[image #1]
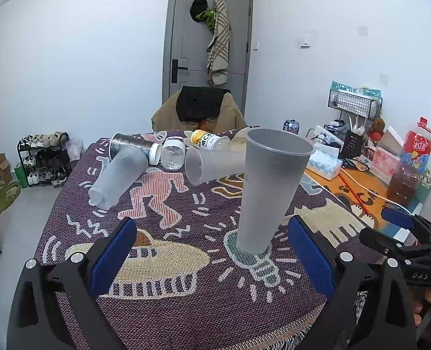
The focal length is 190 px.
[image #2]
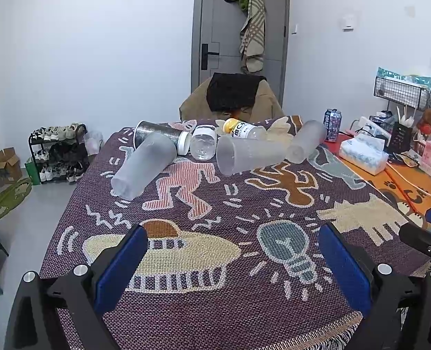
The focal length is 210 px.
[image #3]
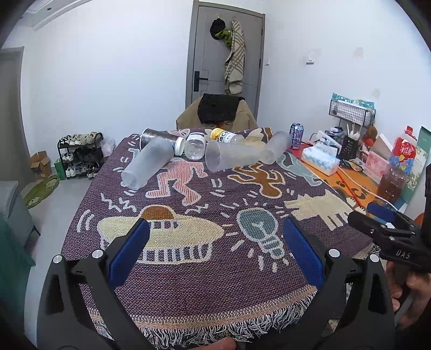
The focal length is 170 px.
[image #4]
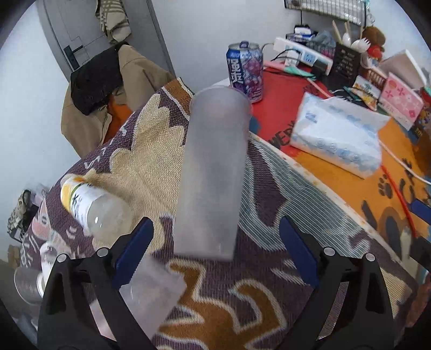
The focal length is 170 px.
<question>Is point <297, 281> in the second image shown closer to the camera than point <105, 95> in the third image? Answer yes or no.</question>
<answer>Yes.</answer>
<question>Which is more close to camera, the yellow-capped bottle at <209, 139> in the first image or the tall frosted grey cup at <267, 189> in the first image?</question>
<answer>tall frosted grey cup</answer>
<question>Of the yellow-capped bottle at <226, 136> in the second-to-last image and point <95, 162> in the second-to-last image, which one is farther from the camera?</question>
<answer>point <95, 162> in the second-to-last image</answer>
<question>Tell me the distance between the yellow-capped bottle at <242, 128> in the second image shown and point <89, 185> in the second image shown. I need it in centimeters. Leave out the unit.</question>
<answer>42.1</answer>
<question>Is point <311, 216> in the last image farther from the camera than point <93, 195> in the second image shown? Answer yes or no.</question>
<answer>No.</answer>
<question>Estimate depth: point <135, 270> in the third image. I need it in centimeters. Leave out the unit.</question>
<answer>19.1</answer>
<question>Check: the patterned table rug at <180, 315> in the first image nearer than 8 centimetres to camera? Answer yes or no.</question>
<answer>No.</answer>
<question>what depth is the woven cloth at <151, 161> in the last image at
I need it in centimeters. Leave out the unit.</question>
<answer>24.3</answer>
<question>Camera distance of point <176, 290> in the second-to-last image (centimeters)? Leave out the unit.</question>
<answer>17.6</answer>
